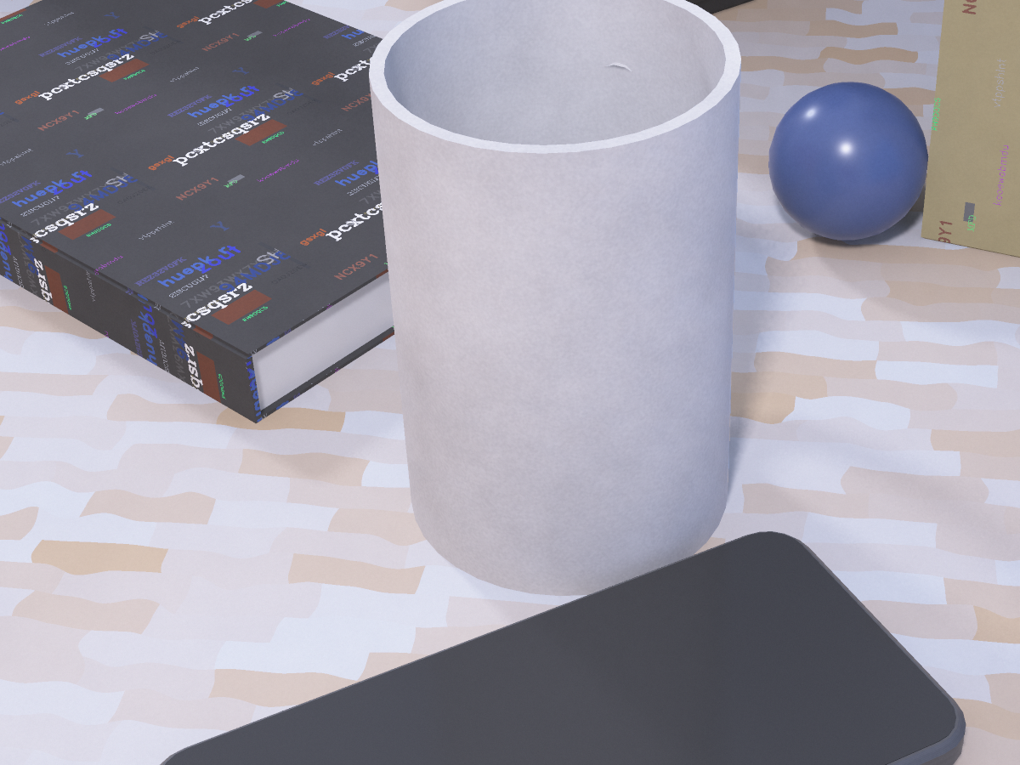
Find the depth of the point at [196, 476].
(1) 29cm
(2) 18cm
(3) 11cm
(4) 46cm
4
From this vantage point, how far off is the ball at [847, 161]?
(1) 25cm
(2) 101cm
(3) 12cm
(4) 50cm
4
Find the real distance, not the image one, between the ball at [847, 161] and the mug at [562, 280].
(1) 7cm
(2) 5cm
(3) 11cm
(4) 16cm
4
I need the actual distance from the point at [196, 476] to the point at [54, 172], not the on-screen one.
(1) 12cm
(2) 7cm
1
